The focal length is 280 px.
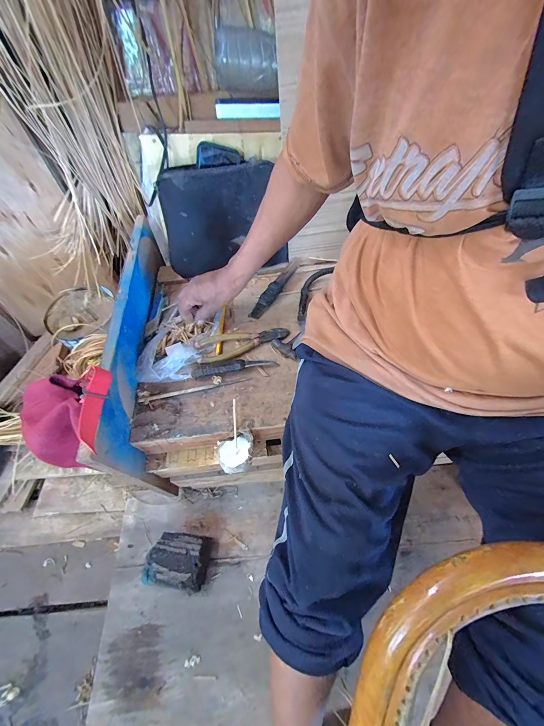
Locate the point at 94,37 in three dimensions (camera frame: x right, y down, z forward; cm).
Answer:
(-29.8, -54.7, 46.8)

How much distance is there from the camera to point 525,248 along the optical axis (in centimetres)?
19.6

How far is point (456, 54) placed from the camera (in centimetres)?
14.5

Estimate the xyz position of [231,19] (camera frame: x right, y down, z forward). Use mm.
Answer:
(-76, -636, 515)

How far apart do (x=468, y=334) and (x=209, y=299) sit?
355mm

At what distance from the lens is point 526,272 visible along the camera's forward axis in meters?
0.211

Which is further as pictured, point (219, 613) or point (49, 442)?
point (219, 613)

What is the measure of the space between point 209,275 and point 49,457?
35.9cm

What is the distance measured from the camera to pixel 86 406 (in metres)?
0.341

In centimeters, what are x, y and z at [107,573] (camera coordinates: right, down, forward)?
(-35.4, 45.2, 59.9)

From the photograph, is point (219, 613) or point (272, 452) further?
point (219, 613)

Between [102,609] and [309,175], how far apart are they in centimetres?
85.3

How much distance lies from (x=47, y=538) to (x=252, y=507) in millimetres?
478

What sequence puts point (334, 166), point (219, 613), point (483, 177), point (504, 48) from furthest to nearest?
point (219, 613)
point (334, 166)
point (483, 177)
point (504, 48)

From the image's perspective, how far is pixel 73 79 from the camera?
0.496 metres

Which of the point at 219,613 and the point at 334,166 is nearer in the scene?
the point at 334,166

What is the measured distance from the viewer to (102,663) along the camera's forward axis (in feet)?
1.661

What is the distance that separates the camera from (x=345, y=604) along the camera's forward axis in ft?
1.020

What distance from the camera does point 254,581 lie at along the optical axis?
1.819 ft

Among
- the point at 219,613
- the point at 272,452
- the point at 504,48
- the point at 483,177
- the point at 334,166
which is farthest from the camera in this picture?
the point at 219,613

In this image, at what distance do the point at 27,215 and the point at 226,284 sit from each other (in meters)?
0.557

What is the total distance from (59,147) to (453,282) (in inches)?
27.80

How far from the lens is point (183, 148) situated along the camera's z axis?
1.683 feet
